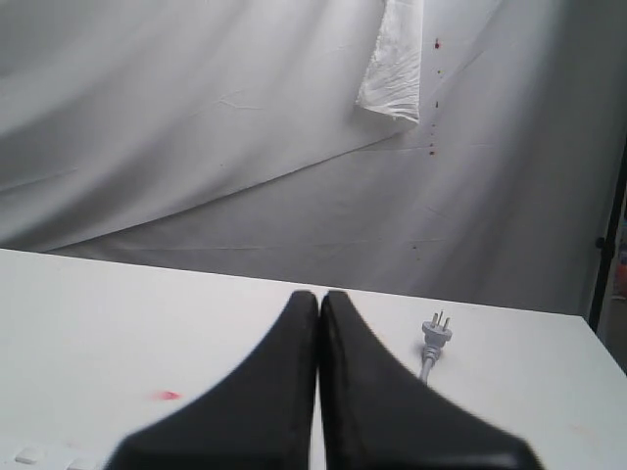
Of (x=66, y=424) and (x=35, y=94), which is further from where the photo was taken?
(x=35, y=94)

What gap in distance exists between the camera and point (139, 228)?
4.214 feet

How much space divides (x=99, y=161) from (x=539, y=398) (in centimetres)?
111.1

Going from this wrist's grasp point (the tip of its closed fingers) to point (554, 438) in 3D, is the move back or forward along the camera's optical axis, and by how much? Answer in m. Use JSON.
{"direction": "forward", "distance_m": 0.318}

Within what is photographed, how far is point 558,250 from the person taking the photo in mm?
1203

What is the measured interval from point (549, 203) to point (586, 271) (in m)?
0.201

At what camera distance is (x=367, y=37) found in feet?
3.641

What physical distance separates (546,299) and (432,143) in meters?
0.498

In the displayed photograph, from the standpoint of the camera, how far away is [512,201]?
46.74 inches

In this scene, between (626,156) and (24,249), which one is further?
(24,249)

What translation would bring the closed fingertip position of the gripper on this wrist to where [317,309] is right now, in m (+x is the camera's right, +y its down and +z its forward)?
(0.000, -0.013, -0.015)

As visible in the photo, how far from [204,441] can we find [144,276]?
27.97 inches

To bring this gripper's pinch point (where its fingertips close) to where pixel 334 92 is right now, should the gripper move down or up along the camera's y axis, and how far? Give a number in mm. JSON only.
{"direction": "up", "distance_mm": 324}

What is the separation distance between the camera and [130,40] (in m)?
1.143

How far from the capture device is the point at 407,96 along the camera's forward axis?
110.0 cm

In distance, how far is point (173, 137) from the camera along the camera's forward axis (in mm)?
1202

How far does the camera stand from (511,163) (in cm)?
116.5

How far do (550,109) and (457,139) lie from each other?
215 mm

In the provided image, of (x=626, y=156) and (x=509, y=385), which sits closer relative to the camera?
(x=509, y=385)

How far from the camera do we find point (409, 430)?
0.059m

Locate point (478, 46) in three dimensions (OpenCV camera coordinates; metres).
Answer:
(0.377, -0.383, 1.106)

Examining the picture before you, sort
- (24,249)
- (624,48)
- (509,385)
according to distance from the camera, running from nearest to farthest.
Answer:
(509,385)
(624,48)
(24,249)

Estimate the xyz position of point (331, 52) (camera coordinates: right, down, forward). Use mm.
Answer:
(44, -377, 1123)

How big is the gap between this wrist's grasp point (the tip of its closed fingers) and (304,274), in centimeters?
117.9

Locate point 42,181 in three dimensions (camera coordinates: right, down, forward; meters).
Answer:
(-0.697, -0.086, 1.260)

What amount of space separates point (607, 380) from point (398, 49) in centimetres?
79.2

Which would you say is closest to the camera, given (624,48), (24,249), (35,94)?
(624,48)
